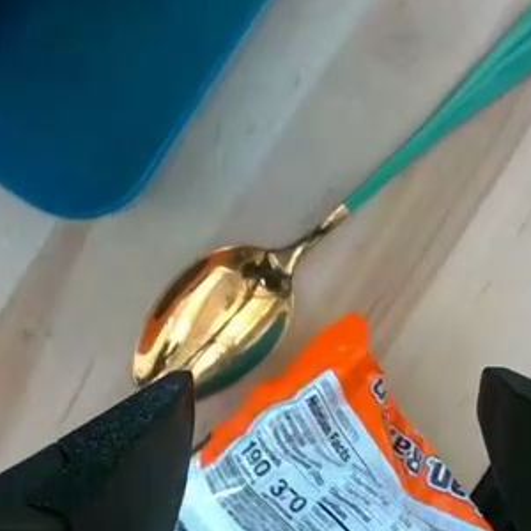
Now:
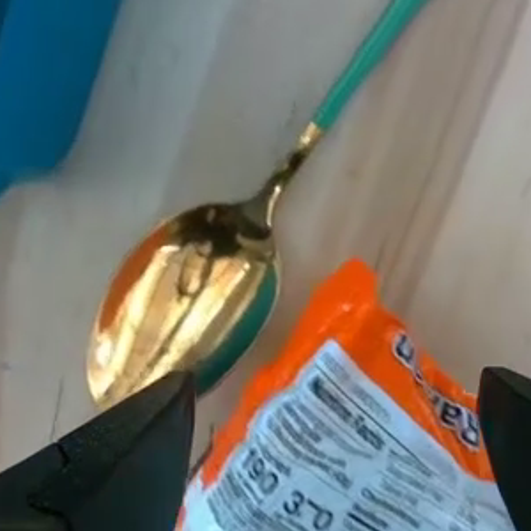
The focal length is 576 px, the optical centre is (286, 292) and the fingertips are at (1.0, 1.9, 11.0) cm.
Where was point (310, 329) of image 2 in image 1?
[313, 358]
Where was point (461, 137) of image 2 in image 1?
[446, 240]
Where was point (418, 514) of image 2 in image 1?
[370, 512]
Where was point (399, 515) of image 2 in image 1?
[355, 511]
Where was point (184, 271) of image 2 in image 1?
[231, 289]
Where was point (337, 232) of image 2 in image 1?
[340, 291]
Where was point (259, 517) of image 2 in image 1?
[249, 494]
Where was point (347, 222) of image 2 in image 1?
[349, 284]
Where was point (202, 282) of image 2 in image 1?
[245, 300]
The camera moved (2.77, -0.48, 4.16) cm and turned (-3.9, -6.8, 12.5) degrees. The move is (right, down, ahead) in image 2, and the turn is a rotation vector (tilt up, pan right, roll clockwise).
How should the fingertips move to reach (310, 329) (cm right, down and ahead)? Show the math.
Match in image 1: (313, 358)
Lens distortion: small
Without the rotation = (313, 358) rotated by (3.9, 6.8, -12.5) degrees = (391, 304)
Disparity in x = 391 - 310 = 81 px
Pixels from centre = 391 - 286 = 105 px
Depth = (focal length · move right - pixels from centre · move ahead) / disparity = (576 · 2.77 - 105 · 4.16) / 81 = (1595.52 - 436.8) / 81 = 1158.72 / 81 = 14.3 cm
Right of the camera = (x - centre x) · depth / focal length = (310 - 286) · 14.3 / 576 = 0.6 cm
Down from the camera = (y - centre y) · depth / focal length = (329 - 292) · 14.3 / 576 = 0.9 cm
Offset = (right, down, depth) - fingertips = (0.6, 0.9, 14.3) - (1.0, 1.9, 11.0) = (-0.4, -1.0, 3.3) cm
Between the fingers? no
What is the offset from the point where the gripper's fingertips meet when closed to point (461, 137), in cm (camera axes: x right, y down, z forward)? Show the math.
Match in image 1: (446, 240)
Lens distortion: small
Without the rotation = (446, 240) rotated by (3.9, 6.8, -12.5) degrees = (504, 155)
Disparity in x = 504 - 461 = 43 px
Pixels from centre = 504 - 286 = 218 px
Depth = (focal length · move right - pixels from centre · move ahead) / disparity = (576 · 2.77 - 218 · 4.16) / 43 = (1595.52 - 906.88) / 43 = 688.64 / 43 = 16.0 cm
Right of the camera = (x - centre x) · depth / focal length = (461 - 286) · 16.0 / 576 = 4.9 cm
Down from the camera = (y - centre y) · depth / focal length = (137 - 292) · 16.0 / 576 = -4.3 cm
Offset = (right, down, depth) - fingertips = (4.9, -4.3, 16.0) - (1.0, 1.9, 11.0) = (3.9, -6.2, 5.0) cm
Between the fingers? no
